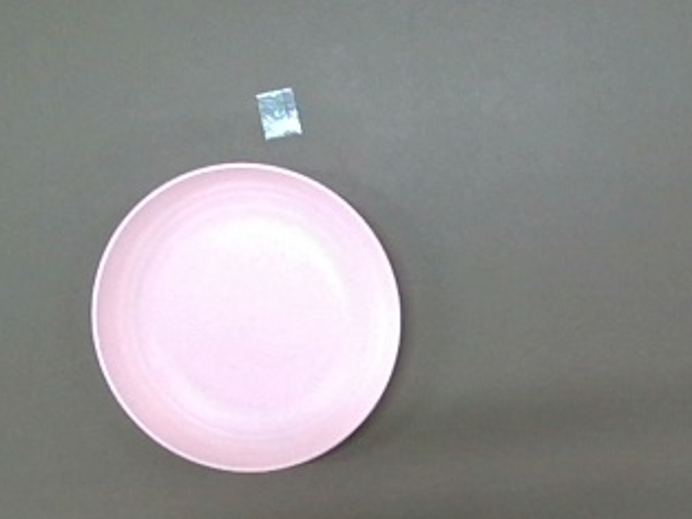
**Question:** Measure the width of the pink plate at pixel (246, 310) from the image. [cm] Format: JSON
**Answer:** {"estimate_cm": 19.7}

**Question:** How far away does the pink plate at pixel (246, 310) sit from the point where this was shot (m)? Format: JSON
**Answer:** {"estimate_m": 0.561}

